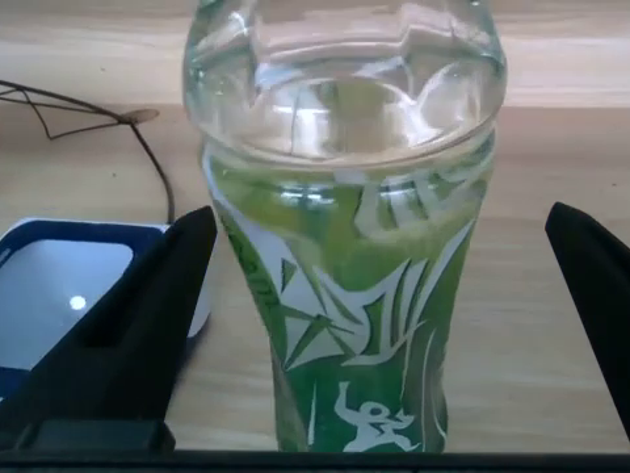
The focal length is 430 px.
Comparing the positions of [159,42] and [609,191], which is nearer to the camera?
[609,191]

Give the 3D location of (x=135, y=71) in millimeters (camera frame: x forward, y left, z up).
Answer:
(497, 200, 186)

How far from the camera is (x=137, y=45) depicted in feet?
1.56

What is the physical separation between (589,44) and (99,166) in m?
0.47

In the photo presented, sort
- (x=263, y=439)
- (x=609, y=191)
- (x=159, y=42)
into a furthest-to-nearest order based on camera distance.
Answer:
(x=159, y=42), (x=609, y=191), (x=263, y=439)

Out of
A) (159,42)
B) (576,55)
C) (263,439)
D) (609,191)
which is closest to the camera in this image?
(263,439)

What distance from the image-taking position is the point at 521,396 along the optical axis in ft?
0.60

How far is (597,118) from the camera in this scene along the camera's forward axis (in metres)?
0.37

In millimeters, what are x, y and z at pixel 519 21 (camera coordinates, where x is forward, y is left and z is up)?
(372, -187, 197)

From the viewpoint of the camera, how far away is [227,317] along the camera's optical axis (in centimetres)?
24.4

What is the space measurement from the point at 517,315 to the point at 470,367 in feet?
0.14

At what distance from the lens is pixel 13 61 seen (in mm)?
526

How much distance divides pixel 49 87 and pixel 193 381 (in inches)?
19.07

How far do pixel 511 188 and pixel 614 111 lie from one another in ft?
0.60

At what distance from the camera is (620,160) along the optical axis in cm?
31.8

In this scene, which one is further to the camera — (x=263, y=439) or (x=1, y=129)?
(x=1, y=129)

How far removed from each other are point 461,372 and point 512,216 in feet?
0.43

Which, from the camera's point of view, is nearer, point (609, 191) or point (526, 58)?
point (609, 191)

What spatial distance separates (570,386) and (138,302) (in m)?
0.19

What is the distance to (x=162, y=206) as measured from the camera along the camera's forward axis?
1.115 feet

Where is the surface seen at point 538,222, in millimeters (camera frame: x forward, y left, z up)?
(272, -150, 9)

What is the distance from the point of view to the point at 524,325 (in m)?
0.21

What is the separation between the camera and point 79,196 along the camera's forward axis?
36.6 centimetres
